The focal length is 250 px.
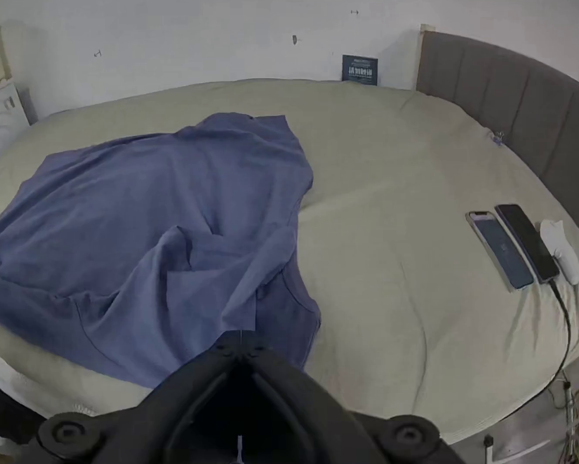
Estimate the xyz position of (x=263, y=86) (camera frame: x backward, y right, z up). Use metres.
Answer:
(-0.835, -0.079, 0.555)

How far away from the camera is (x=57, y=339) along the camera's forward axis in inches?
5.53

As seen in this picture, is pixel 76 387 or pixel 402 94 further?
pixel 402 94

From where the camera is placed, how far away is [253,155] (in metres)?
0.371

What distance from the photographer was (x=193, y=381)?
6.6 centimetres

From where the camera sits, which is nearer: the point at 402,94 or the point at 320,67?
the point at 402,94

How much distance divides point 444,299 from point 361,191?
18.6 centimetres

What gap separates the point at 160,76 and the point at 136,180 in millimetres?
969

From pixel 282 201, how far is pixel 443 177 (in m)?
0.306

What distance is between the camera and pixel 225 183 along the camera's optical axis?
314 mm

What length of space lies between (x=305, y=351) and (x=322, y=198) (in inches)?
8.19

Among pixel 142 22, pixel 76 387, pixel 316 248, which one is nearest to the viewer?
pixel 76 387

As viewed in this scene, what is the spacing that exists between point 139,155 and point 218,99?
42.0 centimetres

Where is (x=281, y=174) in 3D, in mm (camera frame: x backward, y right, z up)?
(-347, -11, 82)

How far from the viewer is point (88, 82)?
83.4cm

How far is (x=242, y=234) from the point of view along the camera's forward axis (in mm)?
257

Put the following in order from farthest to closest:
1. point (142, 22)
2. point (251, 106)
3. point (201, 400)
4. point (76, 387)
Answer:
point (142, 22), point (251, 106), point (76, 387), point (201, 400)

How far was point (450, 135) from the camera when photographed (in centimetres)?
51.4

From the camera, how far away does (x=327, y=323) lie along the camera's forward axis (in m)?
0.216

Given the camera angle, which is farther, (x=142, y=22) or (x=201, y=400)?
(x=142, y=22)

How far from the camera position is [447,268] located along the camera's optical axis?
266mm

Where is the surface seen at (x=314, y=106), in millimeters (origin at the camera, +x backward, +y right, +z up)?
(-620, 78, 338)

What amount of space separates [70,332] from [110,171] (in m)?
0.289
